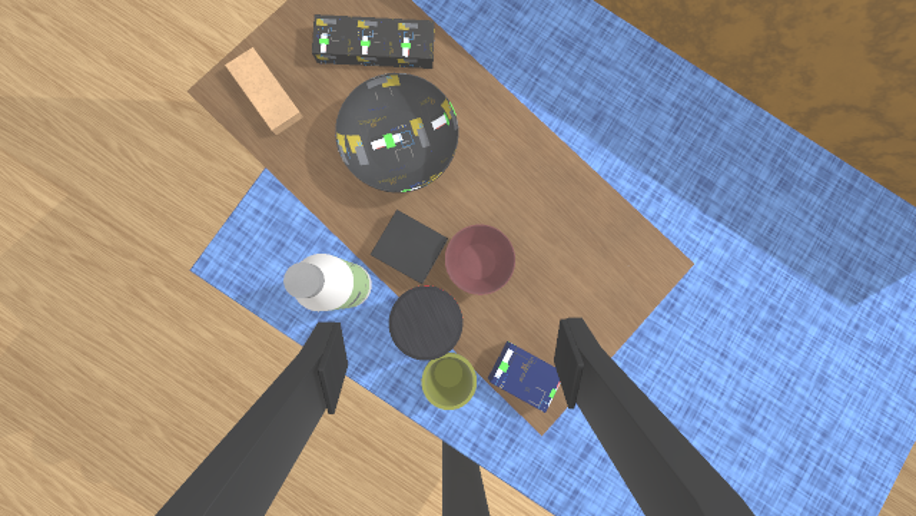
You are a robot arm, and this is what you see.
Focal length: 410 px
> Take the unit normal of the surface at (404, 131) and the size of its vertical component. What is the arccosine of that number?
About 0 deg
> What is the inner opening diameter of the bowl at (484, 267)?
About 0.082 metres
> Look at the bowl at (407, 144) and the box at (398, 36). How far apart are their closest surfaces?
About 0.030 metres
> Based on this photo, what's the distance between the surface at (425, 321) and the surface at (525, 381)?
About 0.160 metres
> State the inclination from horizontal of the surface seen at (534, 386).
About 0 deg
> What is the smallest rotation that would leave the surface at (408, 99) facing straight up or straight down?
About 31 deg
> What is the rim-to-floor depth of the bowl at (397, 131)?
About 0.034 metres
